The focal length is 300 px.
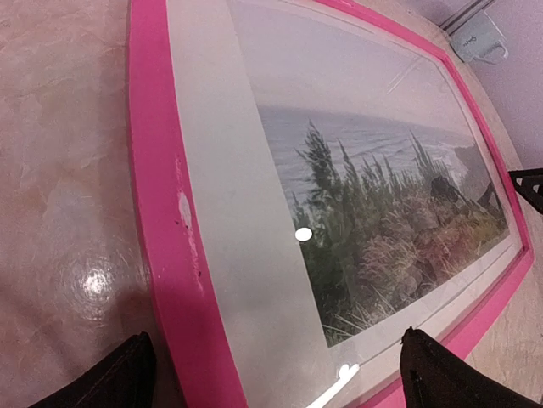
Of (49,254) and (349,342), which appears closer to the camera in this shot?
(49,254)

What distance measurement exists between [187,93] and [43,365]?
139mm

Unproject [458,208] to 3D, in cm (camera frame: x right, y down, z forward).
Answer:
(16.1, 0.4, 22.5)

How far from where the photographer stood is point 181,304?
10.2 centimetres

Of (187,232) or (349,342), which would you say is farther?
(349,342)

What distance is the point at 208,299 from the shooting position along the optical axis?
10.8cm

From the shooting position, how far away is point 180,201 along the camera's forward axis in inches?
4.57

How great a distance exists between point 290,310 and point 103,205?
0.091 m

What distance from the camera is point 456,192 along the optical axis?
0.760 ft

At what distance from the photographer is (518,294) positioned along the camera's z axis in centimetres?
27.4

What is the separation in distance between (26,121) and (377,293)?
0.198 m

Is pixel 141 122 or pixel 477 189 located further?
pixel 477 189

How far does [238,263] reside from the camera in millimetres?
124

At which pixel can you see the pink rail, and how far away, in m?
(157, 212), 0.109 m

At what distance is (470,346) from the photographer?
173 millimetres

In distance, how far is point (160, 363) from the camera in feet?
0.323

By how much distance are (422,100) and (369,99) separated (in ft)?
0.301

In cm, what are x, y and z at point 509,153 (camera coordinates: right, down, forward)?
(44.8, -9.6, 43.7)
